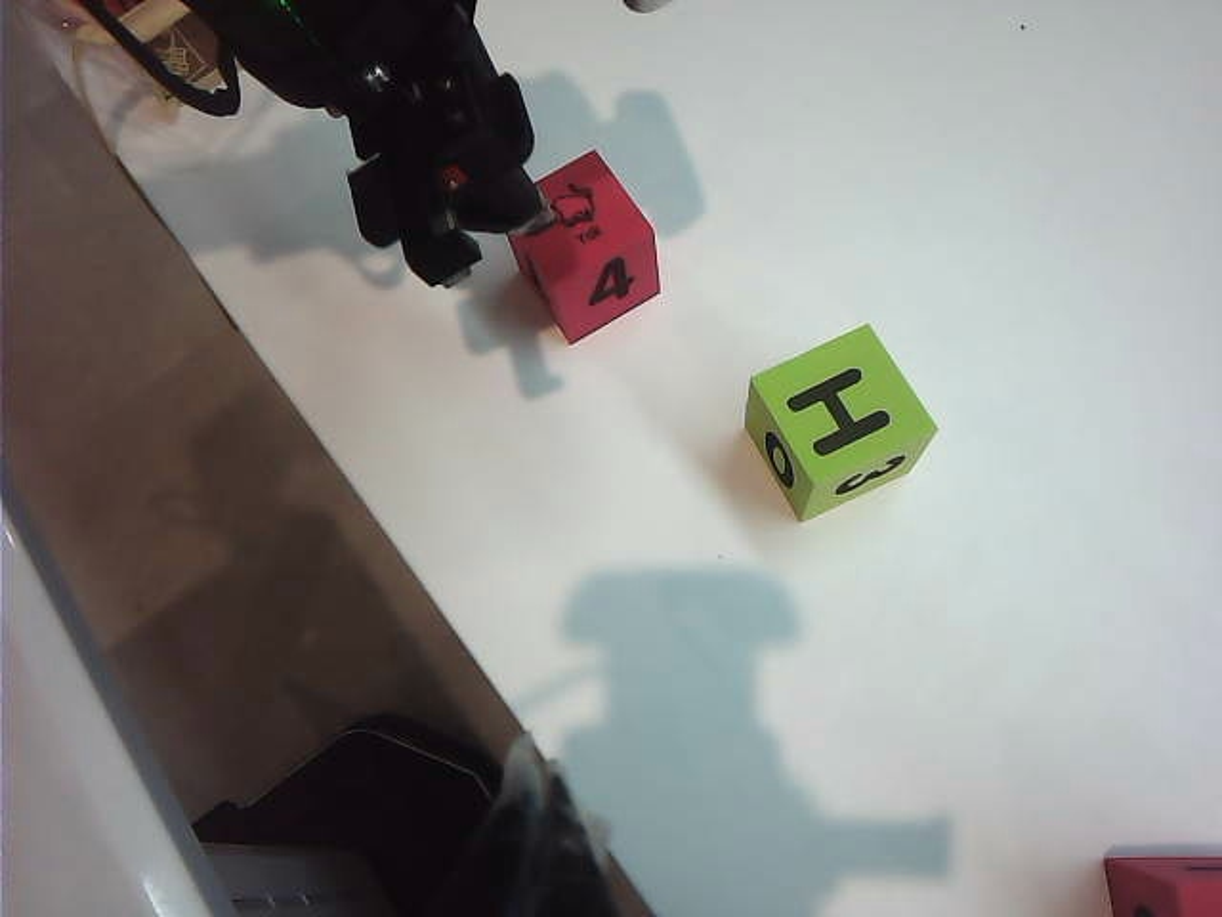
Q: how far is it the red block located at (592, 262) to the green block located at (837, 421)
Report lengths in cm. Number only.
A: 11.9
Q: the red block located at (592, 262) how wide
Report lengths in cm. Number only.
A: 5.3
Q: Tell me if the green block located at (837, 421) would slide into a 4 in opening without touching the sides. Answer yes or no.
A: Yes.
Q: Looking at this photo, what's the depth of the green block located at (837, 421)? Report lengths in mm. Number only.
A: 325
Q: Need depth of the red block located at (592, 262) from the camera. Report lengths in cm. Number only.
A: 35.8
